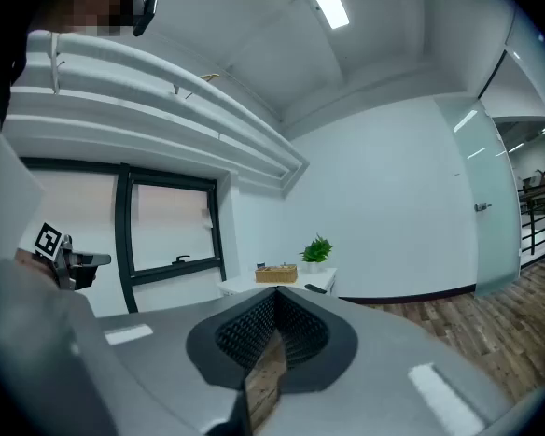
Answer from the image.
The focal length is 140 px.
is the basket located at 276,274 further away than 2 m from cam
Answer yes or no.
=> no
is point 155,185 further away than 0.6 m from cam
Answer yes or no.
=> yes
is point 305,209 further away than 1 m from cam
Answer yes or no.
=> yes
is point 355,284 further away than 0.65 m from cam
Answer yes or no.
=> yes
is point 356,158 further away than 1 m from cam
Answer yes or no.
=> yes
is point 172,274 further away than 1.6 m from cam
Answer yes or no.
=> no
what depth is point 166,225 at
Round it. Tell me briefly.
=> Estimated at 1.1 m.
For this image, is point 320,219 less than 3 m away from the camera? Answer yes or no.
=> yes
